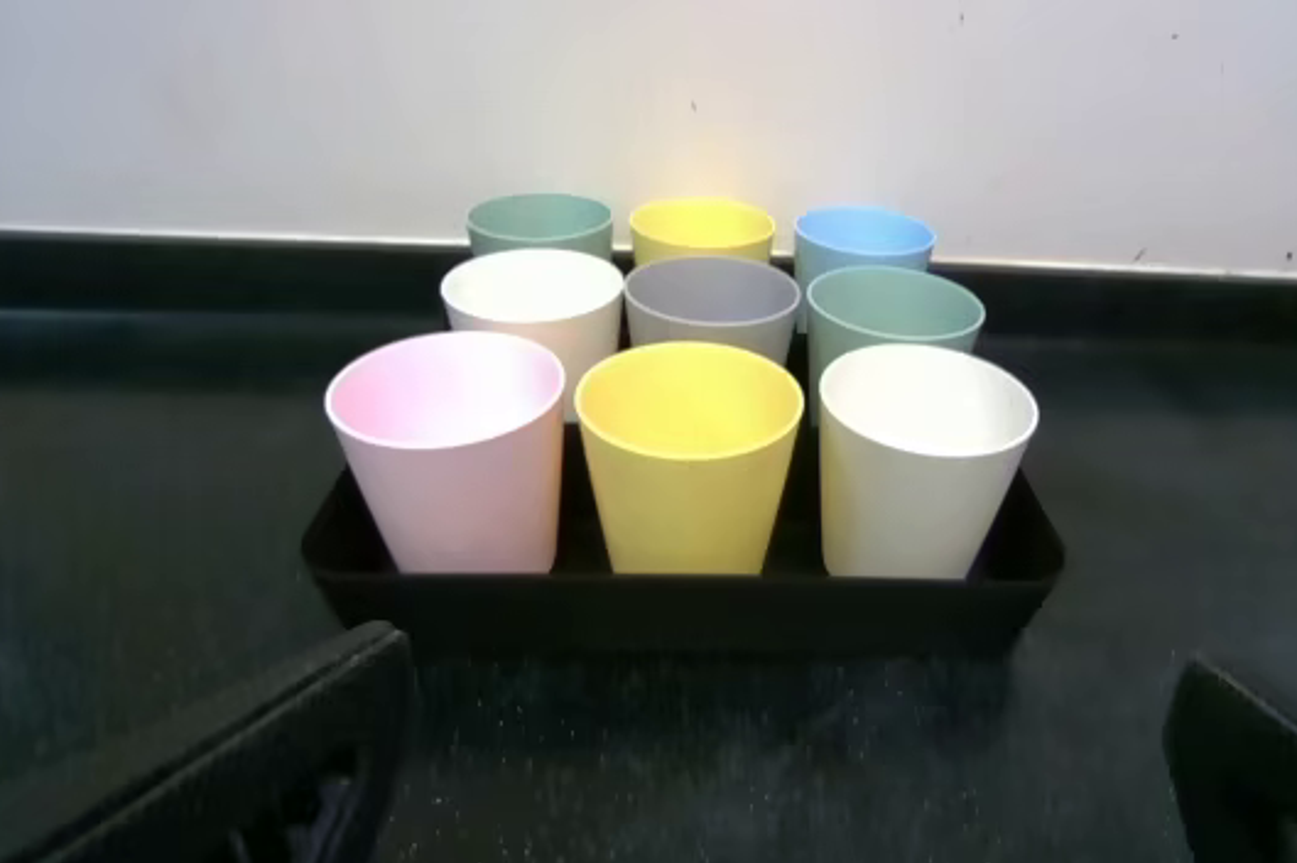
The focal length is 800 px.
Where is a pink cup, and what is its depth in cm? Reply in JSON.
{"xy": [449, 467], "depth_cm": 24.2}
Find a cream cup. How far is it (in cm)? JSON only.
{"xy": [928, 471], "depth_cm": 25.0}
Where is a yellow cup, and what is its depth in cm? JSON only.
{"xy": [690, 467], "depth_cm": 23.9}
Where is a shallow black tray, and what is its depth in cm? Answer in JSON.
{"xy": [682, 609], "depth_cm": 26.8}
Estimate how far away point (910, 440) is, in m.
0.31
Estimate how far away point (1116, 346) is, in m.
0.52
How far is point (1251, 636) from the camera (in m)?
0.31
